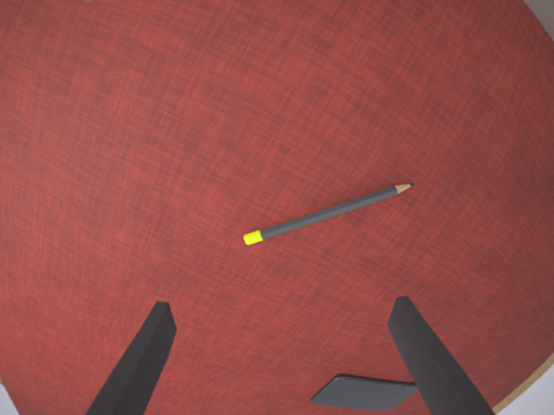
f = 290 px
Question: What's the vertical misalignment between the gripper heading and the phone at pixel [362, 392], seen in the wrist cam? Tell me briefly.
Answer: 27.5 centimetres down.

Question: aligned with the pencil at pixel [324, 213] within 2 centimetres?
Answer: no

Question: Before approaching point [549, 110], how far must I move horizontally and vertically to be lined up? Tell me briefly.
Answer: 27.8 centimetres to the right and 10.1 centimetres up, then it's aligned.

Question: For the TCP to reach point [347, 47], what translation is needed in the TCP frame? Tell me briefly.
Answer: Move 4.9 centimetres to the right, 11.5 centimetres up and 12.4 centimetres forward.

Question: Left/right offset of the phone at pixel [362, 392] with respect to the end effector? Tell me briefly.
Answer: Maybe 12.1 centimetres to the right.

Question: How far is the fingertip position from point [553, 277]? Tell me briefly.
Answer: I'd put it at 44.2 centimetres.

